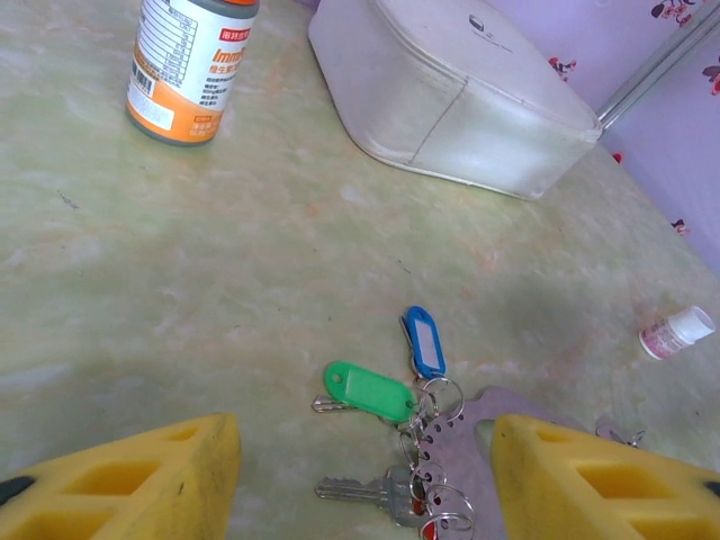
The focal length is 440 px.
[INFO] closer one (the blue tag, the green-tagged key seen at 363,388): The green-tagged key
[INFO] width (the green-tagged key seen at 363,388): 19 mm
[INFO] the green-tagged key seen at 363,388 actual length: 49 mm
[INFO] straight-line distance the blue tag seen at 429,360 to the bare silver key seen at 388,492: 75 mm
